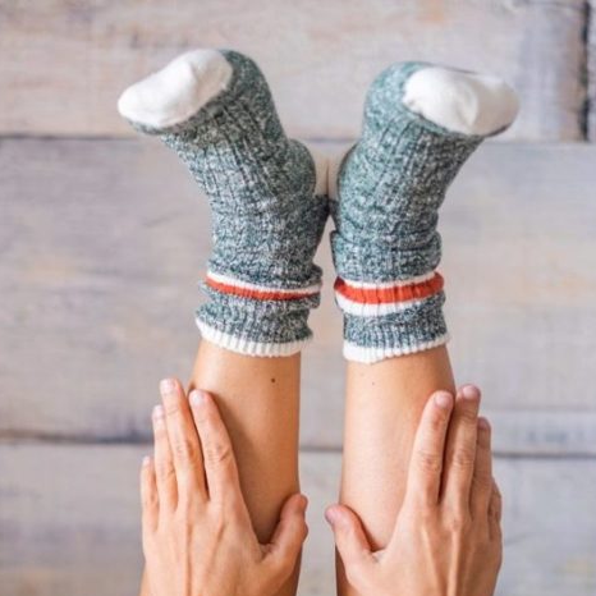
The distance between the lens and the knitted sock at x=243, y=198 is 42.0 inches.
